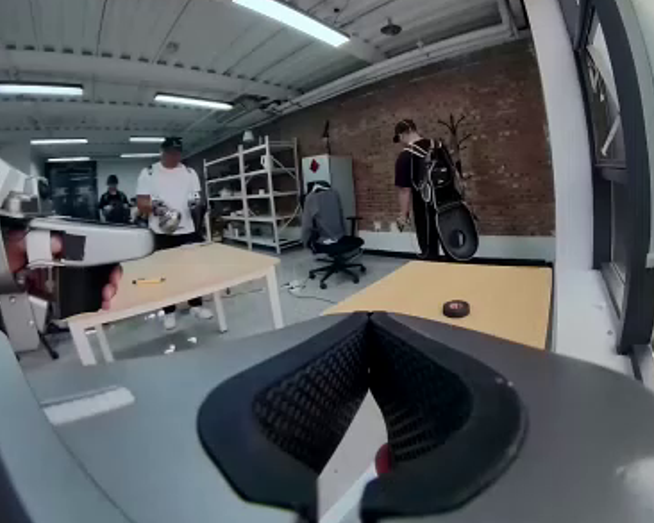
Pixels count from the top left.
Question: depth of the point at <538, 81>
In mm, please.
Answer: 1817 millimetres, roughly.

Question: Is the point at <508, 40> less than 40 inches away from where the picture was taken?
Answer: No

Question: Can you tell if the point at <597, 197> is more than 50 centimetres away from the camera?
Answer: Yes

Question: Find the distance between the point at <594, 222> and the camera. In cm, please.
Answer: 124.0 centimetres, roughly.

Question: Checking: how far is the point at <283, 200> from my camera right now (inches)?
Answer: Roughly 201.2 inches.

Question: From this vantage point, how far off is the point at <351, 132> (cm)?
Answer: It's 369.0 centimetres away.

